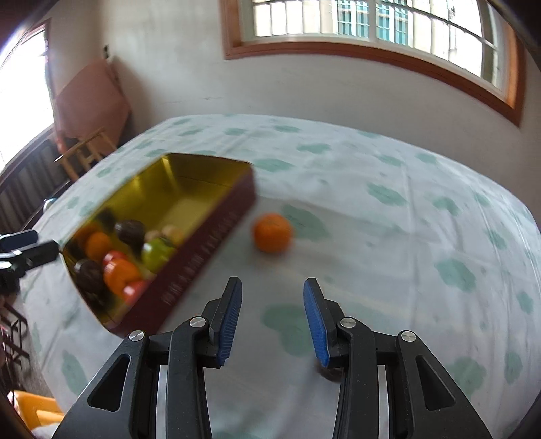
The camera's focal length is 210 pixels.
Give the depth of pixel (x=277, y=80) relative to the camera. Report lengths in cm. Tell me briefly. Answer: It's roughly 85 centimeters from the lens.
Give the depth of pixel (x=341, y=281) relative to the camera. Report lengths in cm. Tell me briefly. Answer: It's roughly 18 centimeters from the lens.
Give the depth of pixel (x=210, y=288) relative to the camera. Report lengths in cm. Tell me briefly. Answer: It's roughly 19 centimeters from the lens.
